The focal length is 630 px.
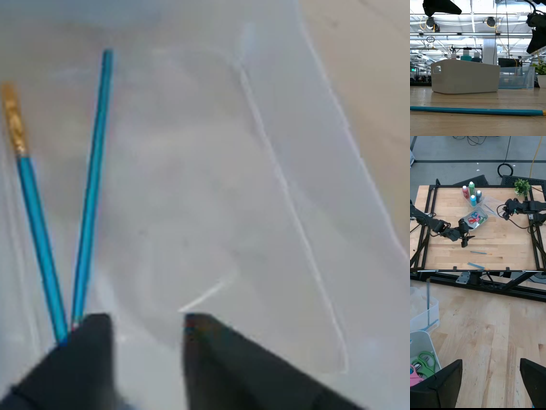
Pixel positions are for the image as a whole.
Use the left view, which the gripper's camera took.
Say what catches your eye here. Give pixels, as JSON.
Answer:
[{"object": "clear tub", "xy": [343, 295]}]

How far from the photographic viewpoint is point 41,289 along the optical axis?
9.70 inches

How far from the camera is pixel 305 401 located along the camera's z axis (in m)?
0.07

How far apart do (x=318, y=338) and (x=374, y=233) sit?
0.168 feet

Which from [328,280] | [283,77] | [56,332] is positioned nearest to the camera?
[56,332]

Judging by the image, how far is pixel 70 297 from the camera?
24.6 centimetres

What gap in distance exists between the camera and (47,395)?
2.76 inches

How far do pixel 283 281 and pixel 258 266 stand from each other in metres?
0.01

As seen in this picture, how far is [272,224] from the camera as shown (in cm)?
27.0

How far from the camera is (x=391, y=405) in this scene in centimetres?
24.2

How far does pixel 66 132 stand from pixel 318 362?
144 mm

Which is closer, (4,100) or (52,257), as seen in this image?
(52,257)

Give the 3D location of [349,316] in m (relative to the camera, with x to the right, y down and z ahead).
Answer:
(0.055, 0.044, 0.256)

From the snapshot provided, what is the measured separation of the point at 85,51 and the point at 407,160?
0.503 feet

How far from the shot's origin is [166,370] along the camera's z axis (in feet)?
0.78

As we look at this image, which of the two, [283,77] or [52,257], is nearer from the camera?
[52,257]

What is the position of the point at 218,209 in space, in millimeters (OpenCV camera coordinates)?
(4, 2, 270)

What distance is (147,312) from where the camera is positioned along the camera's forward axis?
0.812ft
